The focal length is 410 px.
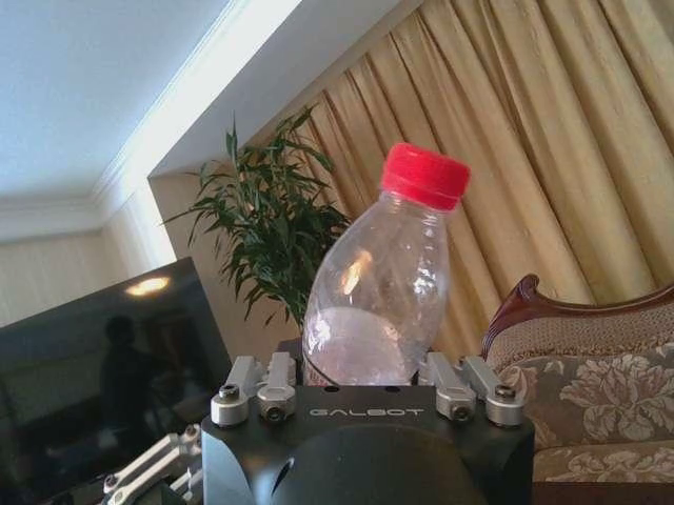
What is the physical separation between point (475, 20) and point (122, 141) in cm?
209.0

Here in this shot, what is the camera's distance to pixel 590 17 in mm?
1713

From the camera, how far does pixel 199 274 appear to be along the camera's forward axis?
2535 mm

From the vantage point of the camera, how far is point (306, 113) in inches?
79.24

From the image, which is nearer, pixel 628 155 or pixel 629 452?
pixel 629 452

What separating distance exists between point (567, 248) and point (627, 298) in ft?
1.055

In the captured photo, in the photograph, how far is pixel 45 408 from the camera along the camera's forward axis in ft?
5.753

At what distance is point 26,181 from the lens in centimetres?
246.2

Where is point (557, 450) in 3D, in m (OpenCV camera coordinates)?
(0.680, 0.592, 1.230)

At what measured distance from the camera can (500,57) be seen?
195.5 centimetres

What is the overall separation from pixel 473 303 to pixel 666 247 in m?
0.880

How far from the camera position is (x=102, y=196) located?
2912 mm

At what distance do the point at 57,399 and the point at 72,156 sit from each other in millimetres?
1404

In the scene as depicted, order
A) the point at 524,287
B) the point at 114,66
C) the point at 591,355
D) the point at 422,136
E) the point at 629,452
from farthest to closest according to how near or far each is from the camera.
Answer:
the point at 422,136
the point at 114,66
the point at 524,287
the point at 591,355
the point at 629,452

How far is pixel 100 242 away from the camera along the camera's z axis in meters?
2.927

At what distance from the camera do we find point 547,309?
1517 mm

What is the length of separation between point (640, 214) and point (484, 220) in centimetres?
65.5

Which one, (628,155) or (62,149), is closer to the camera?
(628,155)

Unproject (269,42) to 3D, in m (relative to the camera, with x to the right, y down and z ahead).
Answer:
(-0.279, -0.946, 1.821)

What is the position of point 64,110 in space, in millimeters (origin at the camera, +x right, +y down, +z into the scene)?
(-1328, -717, 2030)

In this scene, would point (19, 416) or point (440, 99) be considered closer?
point (19, 416)

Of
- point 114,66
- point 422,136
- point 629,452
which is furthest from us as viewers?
point 422,136

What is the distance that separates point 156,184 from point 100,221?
0.730 meters
